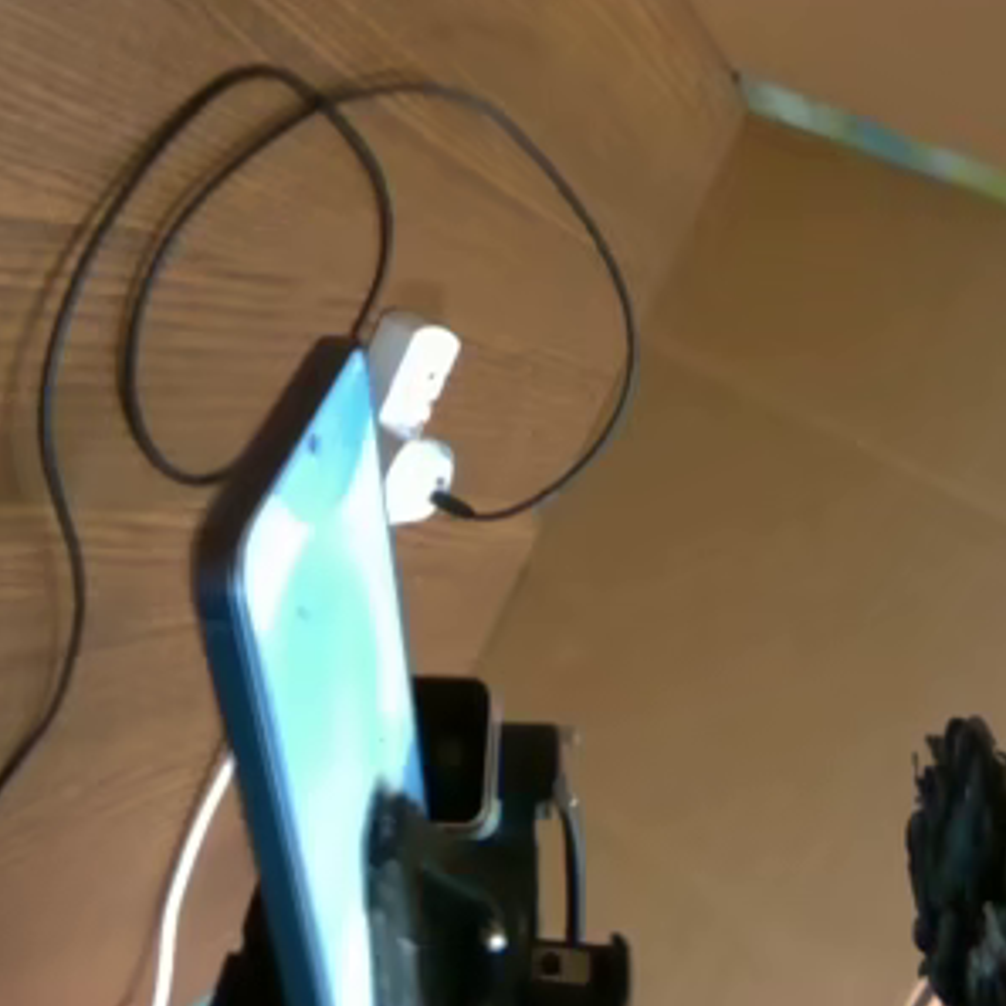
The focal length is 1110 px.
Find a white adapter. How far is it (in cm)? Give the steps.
Position in the image: (411, 353)
Endpoints: (413, 316), (413, 519)
Size in the image = 519 − 316 = 203 px
Physical size ≈ 11.1 cm
Depth = focal length × physical size / size in the image = 1110 × 11.1 / 203 = 60.7 cm
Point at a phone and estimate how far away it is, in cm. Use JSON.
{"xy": [292, 557], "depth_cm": 17.1}
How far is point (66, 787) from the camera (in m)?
0.555
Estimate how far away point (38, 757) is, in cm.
52.5
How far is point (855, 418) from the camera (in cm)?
87.1
